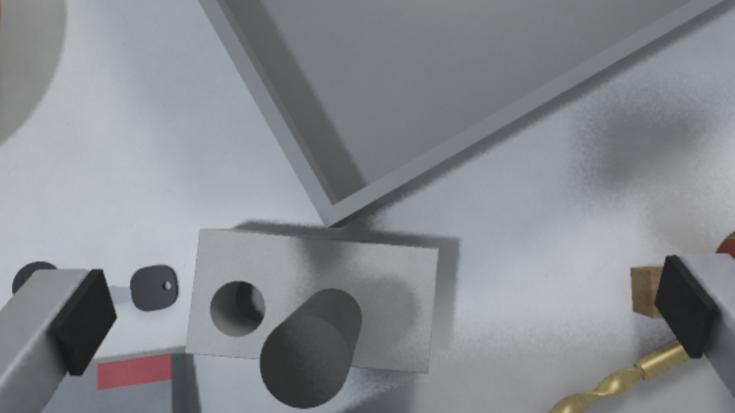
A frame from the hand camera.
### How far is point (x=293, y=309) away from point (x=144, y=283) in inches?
about 3 inches

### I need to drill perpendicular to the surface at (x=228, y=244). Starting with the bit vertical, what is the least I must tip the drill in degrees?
about 0 deg

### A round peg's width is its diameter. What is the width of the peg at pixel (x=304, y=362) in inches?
about 1 inch

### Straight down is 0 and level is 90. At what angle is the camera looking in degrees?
about 3 deg

